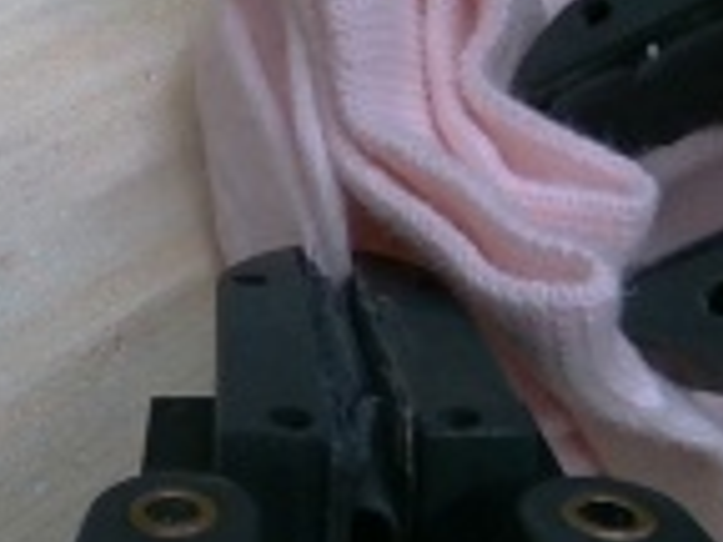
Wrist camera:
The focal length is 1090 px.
Which is farther from the spot the photo was taken from, the spot at (213, 188) or the spot at (680, 419)?
=> the spot at (213, 188)
I'd like the distance from the camera to the spot at (303, 409).
=> approx. 75 millimetres
what is distance of the spot at (564, 117) to the camera
=> approx. 111 millimetres
Is the spot at (67, 383) at less than 50 millimetres from the camera? Yes or no?
=> no
